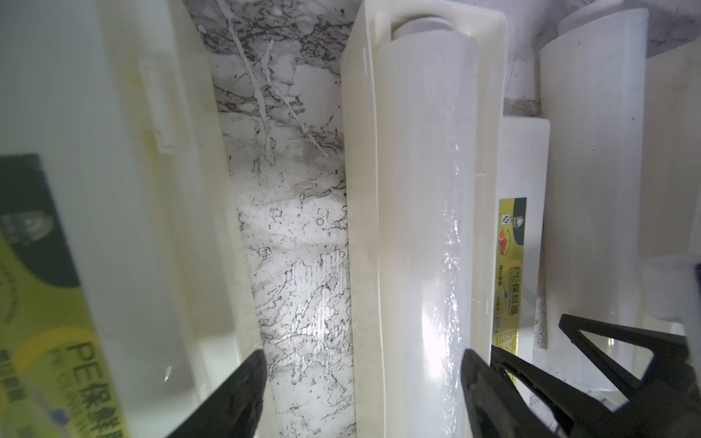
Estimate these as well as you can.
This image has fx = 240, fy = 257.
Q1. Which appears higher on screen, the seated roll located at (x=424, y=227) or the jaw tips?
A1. The seated roll located at (x=424, y=227)

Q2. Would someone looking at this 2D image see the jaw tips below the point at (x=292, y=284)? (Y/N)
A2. Y

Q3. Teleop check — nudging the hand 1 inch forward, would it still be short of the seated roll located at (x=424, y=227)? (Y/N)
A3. Y

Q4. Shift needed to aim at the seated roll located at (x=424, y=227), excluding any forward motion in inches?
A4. Right 1.3 inches and up 1.3 inches

